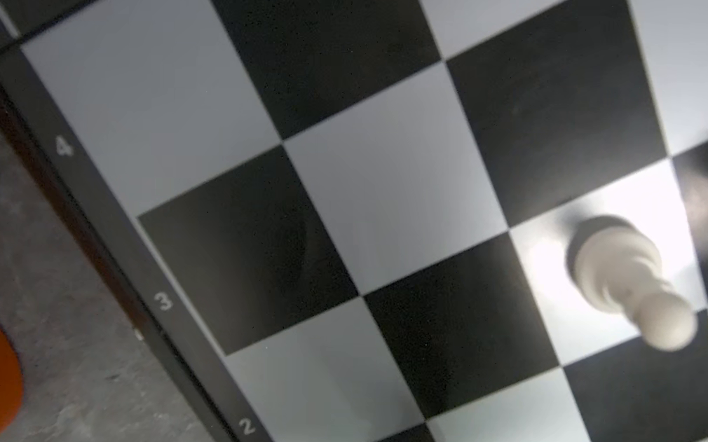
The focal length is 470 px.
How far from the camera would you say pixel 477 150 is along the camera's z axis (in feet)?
0.272

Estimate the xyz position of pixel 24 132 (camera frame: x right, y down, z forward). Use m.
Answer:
(-0.057, -0.015, 0.091)

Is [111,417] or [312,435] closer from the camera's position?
[312,435]

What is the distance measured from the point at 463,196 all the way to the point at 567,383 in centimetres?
4.5

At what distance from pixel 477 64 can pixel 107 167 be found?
0.225 ft

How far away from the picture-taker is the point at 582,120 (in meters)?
0.079

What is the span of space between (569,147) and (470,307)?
3.5cm

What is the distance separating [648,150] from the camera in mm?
79

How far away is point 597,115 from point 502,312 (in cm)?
3.9

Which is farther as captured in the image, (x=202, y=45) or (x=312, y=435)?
(x=312, y=435)

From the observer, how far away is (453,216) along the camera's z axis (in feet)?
0.286

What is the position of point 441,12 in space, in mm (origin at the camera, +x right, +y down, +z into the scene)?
(15, -32, 77)

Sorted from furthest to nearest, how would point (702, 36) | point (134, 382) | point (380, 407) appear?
point (134, 382), point (380, 407), point (702, 36)

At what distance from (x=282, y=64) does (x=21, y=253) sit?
0.079m

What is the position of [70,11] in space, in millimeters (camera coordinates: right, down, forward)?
(-46, -32, 85)

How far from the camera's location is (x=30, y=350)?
0.127 m

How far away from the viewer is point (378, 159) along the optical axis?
0.086 m

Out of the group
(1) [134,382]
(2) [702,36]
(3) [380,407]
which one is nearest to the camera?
(2) [702,36]

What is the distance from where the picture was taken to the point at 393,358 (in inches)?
3.85

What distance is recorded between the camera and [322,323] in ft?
0.319

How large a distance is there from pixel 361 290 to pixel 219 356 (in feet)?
0.109

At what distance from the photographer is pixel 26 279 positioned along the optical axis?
12.1 cm

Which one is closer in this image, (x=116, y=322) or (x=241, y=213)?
(x=241, y=213)
